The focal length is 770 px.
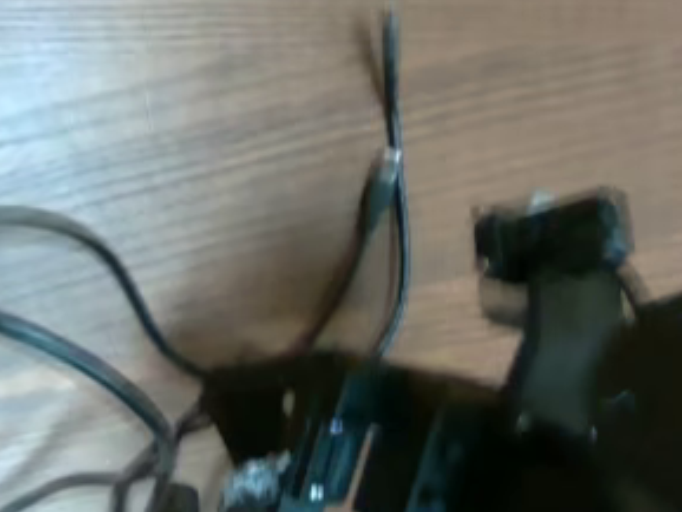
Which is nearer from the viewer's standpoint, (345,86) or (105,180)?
(105,180)

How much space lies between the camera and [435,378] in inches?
9.22

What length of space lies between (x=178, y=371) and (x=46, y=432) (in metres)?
0.06

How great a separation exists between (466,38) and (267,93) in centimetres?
12.2

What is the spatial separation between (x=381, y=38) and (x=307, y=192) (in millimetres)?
85

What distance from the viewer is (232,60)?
336 mm

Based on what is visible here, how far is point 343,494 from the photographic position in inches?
9.19

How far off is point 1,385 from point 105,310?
0.05 metres

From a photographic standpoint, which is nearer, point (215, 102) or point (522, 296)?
point (522, 296)

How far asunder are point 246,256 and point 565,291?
149 millimetres

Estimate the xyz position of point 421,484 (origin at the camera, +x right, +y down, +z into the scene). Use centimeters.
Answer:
(2.2, 6.5, 22.4)

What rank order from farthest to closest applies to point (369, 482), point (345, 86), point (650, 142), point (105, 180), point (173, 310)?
point (650, 142) → point (345, 86) → point (173, 310) → point (105, 180) → point (369, 482)

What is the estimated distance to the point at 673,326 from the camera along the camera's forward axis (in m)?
0.17

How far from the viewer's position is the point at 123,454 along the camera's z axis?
31.8 cm

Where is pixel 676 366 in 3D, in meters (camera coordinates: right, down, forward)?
(0.064, 0.022, 0.160)

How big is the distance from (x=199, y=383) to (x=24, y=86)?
0.15 m

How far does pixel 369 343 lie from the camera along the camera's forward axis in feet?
1.27

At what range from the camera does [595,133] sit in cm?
46.9

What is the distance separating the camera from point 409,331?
1.315 ft

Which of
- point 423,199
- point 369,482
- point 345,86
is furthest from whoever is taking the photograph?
point 423,199

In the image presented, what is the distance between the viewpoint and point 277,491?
0.23 m

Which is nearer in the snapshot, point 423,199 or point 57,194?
point 57,194

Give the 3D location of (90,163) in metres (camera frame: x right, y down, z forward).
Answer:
(-0.102, -0.038, 0.302)
